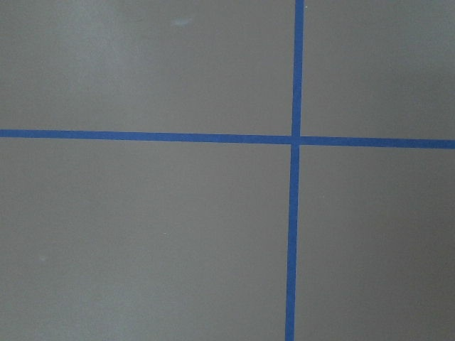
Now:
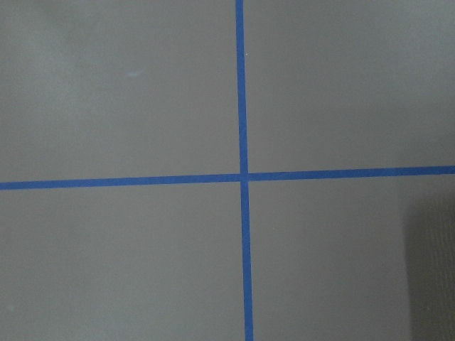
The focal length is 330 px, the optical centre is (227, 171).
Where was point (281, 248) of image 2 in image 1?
[330, 217]
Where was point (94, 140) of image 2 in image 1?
[135, 91]
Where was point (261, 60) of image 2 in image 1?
[322, 13]
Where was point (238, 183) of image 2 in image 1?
[288, 146]
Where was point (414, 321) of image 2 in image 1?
out of view
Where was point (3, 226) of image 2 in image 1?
[36, 177]
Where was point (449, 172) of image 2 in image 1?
out of view
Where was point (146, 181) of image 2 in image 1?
[190, 138]
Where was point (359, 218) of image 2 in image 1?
[418, 191]
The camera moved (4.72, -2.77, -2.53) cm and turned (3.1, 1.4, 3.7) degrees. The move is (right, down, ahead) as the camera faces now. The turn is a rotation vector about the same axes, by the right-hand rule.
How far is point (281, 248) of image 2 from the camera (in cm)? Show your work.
Match in image 1: (330, 217)
Lens distortion: small
With the camera's turn undone = (330, 217) rotated by (-3.1, -1.4, -3.7) degrees = (325, 228)
Disparity in x = 325 - 281 = 44 px
Pixels from centre = 325 - 227 = 98 px
Depth = (focal length × move right - pixels from centre × move ahead) / disparity = (330 × 4.72 - 98 × (-2.53)) / 44 = (1557.6 - (-247.94)) / 44 = 1805.54 / 44 = 41.0 cm
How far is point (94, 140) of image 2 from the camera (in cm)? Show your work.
Match in image 1: (135, 91)
Lens distortion: small
With the camera's turn undone = (135, 91) rotated by (-3.1, -1.4, -3.7) degrees = (123, 115)
Disparity in x = 123 - 94 = 29 px
Pixels from centre = 123 - 227 = -104 px
Depth = (focal length × move right - pixels from centre × move ahead) / disparity = (330 × 4.72 - (-104) × (-2.53)) / 29 = (1557.6 - 263.12) / 29 = 1294.48 / 29 = 44.6 cm
